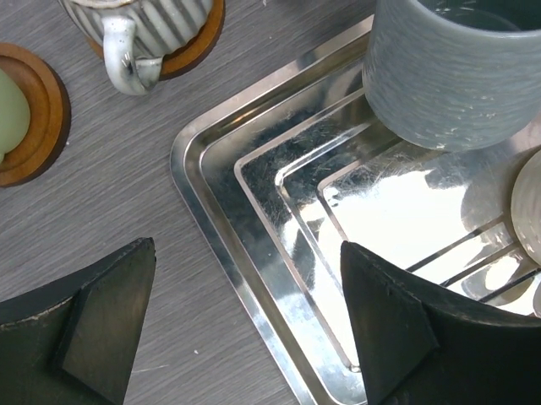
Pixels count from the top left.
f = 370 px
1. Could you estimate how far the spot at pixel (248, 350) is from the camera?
approx. 26.6 cm
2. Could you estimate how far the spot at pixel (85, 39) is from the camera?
approx. 27.0 cm
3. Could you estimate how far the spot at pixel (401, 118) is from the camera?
approx. 20.2 cm
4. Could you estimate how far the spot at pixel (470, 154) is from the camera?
approx. 26.8 cm
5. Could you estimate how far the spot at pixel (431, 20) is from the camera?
approx. 14.5 cm
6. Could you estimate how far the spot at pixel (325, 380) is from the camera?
approx. 26.4 cm
